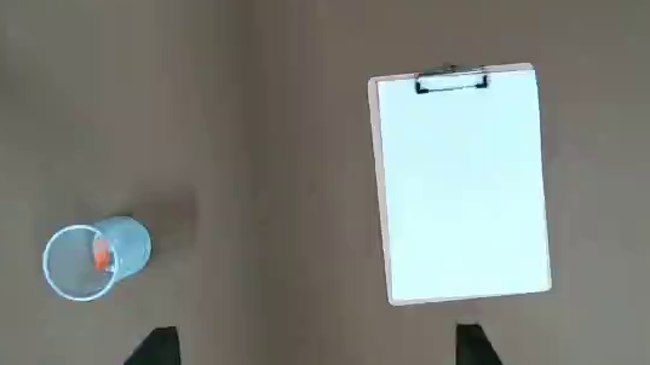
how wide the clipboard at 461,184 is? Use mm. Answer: ~225 mm
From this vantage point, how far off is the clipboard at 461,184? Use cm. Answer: ~63.0 cm
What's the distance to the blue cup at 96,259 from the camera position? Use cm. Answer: ~59.4 cm
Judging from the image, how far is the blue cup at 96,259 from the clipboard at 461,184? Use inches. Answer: ~19.1 in
